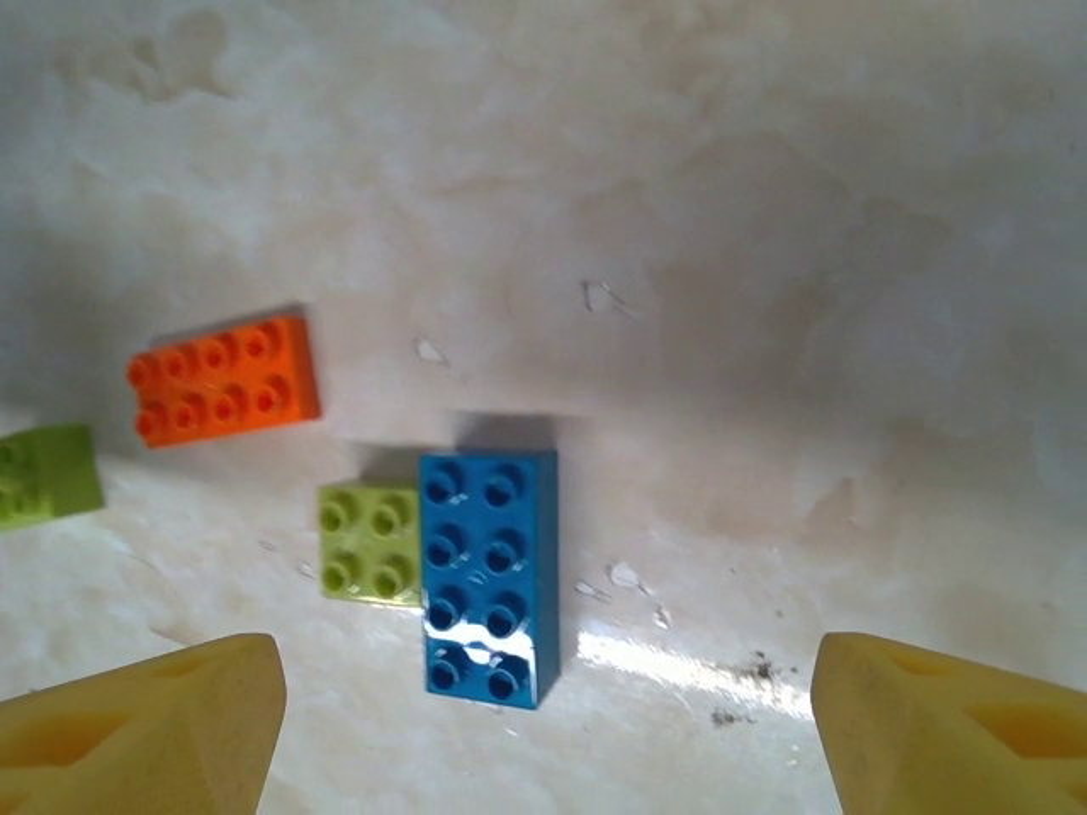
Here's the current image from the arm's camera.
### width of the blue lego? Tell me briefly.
It measures about 3.5 cm.

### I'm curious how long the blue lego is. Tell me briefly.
6.3 cm, roughly.

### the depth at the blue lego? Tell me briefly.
It's roughly 16.7 cm from the lens.

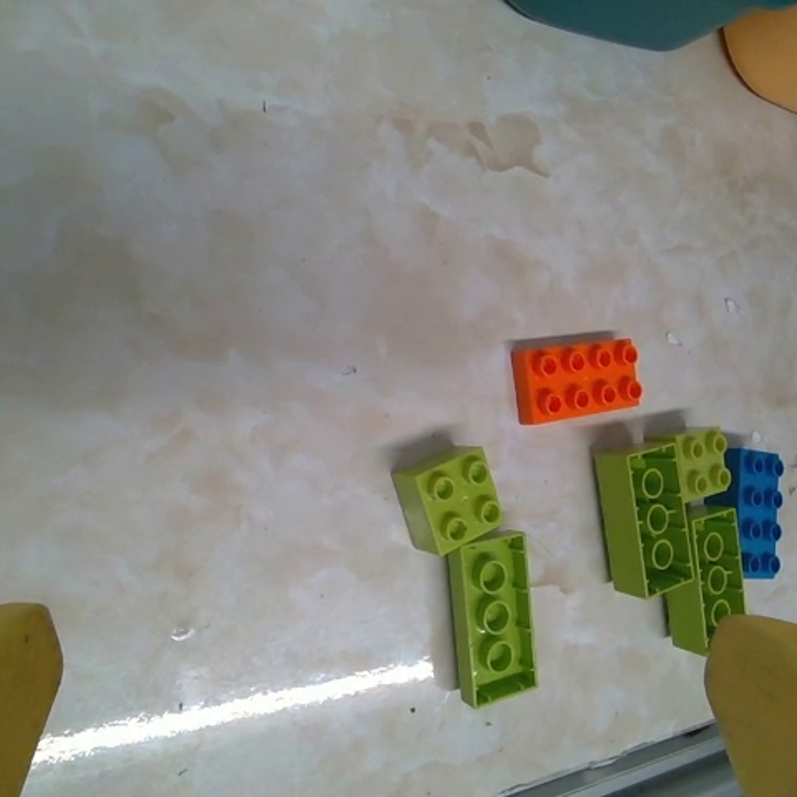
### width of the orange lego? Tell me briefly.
It measures about 3.2 cm.

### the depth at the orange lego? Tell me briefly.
It's roughly 28.5 cm from the lens.

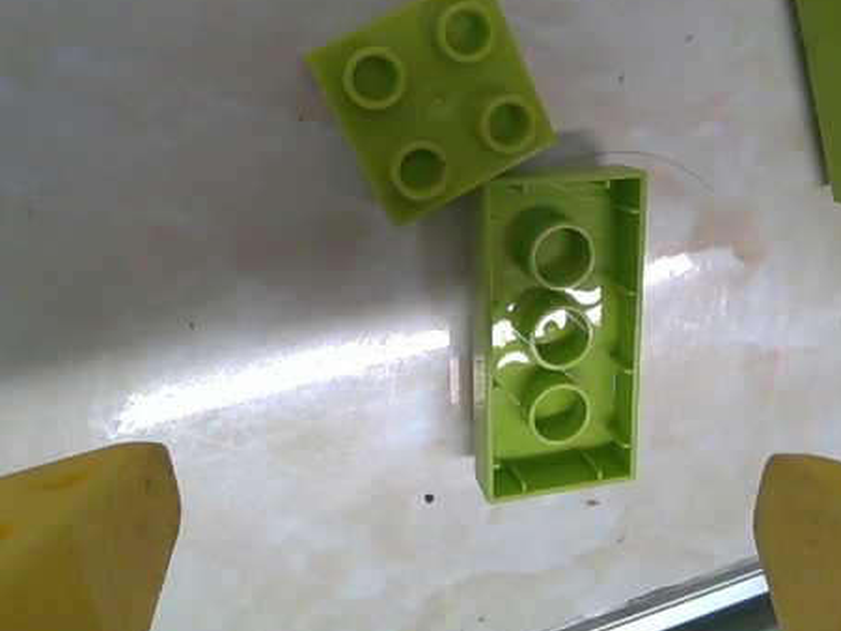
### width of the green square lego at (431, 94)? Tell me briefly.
It measures about 3.1 cm.

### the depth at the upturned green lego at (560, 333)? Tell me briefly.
It's roughly 14.1 cm from the lens.

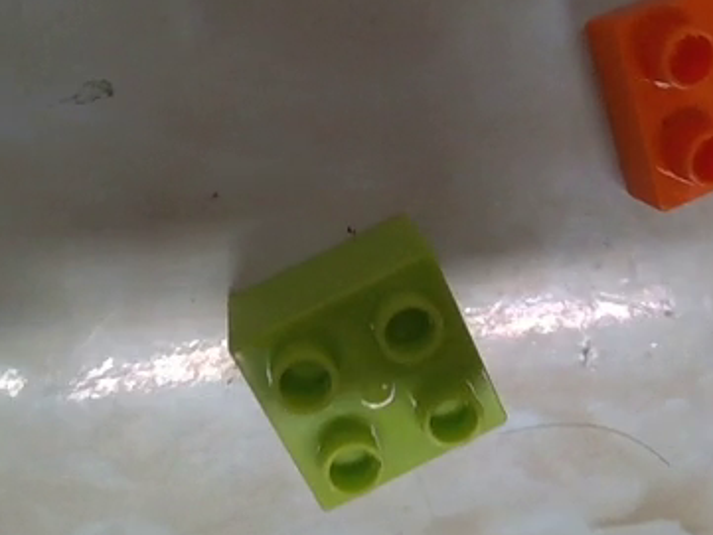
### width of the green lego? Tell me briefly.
It measures about 3.1 cm.

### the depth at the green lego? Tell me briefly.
It's roughly 11.1 cm from the lens.

